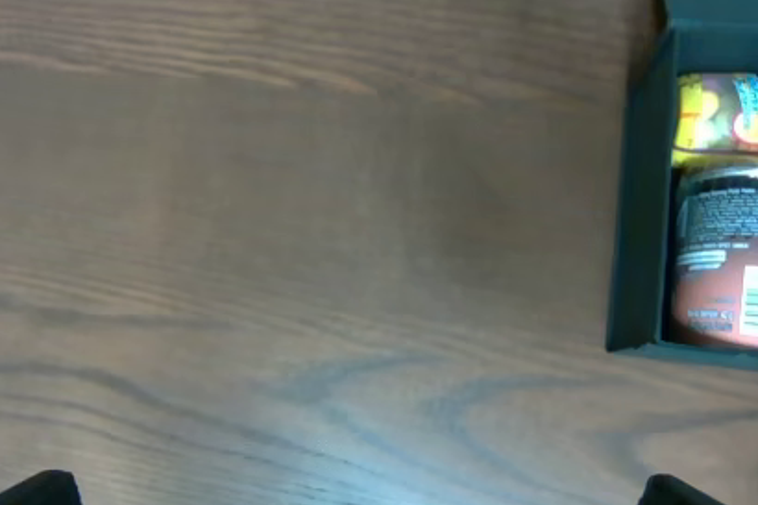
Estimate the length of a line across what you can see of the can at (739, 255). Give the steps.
Actual size ~ 10.1 cm
Endpoints: (734, 344), (746, 165)
Apparent size = sqrt((746 - 734)**2 + (344 - 165)**2) = 179 px
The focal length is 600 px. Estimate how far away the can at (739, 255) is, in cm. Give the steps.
Distance from the camera = focal length * actual size / apparent size = 600 * 10.1 / 179 = 33.9 cm
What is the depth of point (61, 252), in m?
0.455
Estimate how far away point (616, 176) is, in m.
0.403
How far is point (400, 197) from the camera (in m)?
0.423
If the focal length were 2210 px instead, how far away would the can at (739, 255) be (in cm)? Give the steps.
Distance from the camera = focal length * actual size / apparent size = 2210 * 10.1 / 179 = 124.7 cm
